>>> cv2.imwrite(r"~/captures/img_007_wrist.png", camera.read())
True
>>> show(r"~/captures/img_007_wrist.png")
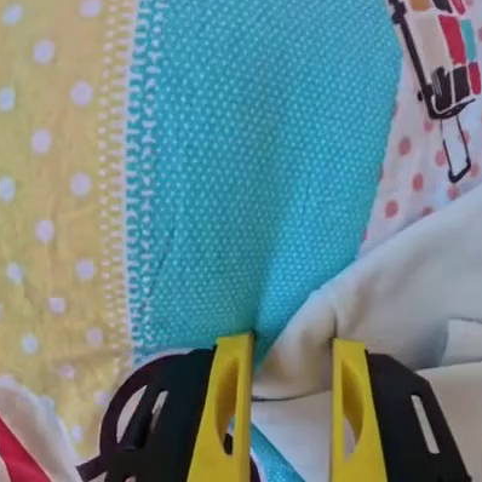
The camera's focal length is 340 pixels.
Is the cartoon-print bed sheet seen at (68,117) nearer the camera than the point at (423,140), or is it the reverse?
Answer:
The cartoon-print bed sheet seen at (68,117).
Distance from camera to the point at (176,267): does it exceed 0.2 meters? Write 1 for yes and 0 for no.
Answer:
0
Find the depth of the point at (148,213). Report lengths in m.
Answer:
Around 0.095 meters.
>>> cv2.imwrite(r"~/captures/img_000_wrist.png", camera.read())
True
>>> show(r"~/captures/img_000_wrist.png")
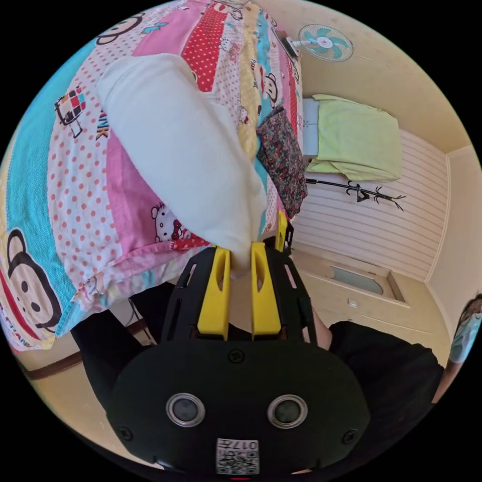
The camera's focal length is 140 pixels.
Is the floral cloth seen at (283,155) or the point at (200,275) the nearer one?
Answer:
The point at (200,275).
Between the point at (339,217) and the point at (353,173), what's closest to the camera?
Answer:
The point at (353,173).
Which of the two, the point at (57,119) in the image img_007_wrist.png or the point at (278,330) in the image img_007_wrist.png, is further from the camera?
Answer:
The point at (278,330) in the image img_007_wrist.png.
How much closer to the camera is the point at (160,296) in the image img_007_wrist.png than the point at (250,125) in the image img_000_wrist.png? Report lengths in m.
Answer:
0.247 meters.
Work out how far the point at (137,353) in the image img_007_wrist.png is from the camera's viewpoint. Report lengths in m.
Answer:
Around 0.102 meters.
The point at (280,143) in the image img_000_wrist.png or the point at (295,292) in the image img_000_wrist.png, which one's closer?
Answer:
The point at (295,292) in the image img_000_wrist.png.
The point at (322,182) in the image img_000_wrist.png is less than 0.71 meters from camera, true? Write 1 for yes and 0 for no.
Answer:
0
